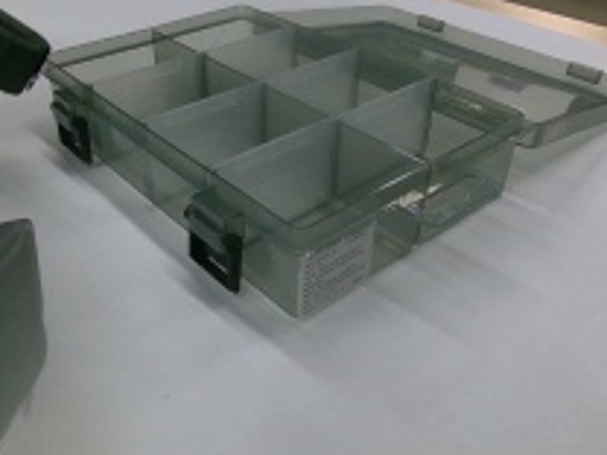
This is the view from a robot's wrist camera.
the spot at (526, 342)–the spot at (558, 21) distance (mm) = 444
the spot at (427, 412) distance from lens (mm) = 192
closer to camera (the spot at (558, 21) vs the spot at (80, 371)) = spot at (80, 371)
